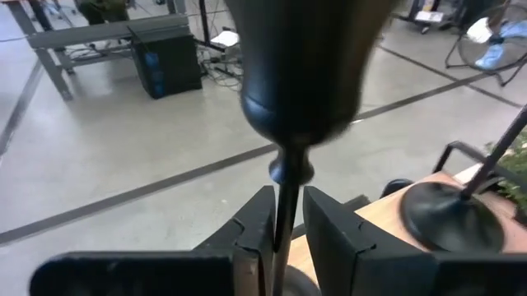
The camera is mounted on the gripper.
From the lens, the plant is about 26 centimetres away.
To be in line with the plant, the fingertips should slide 23 centimetres to the right.
